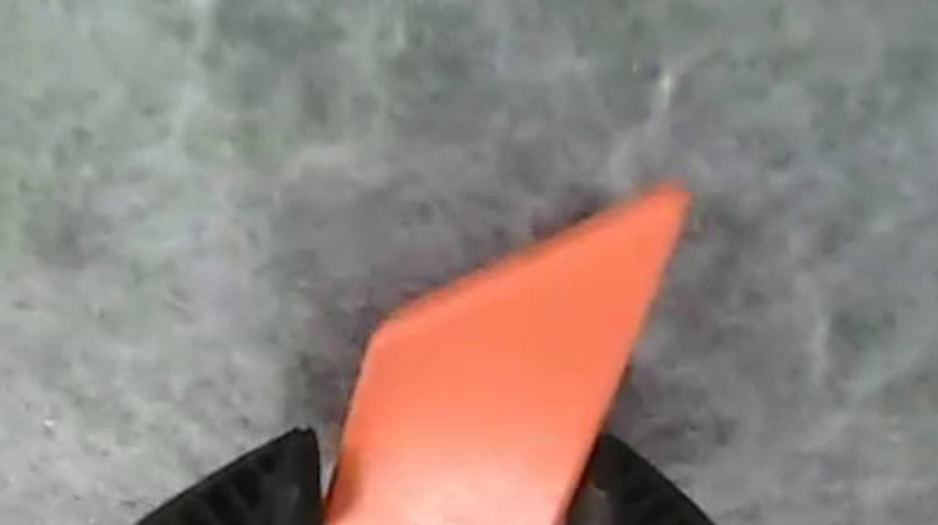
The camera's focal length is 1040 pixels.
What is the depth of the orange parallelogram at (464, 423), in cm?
10.8
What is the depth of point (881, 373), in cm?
11.5
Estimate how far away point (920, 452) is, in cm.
12.0
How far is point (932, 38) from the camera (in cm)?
9.9
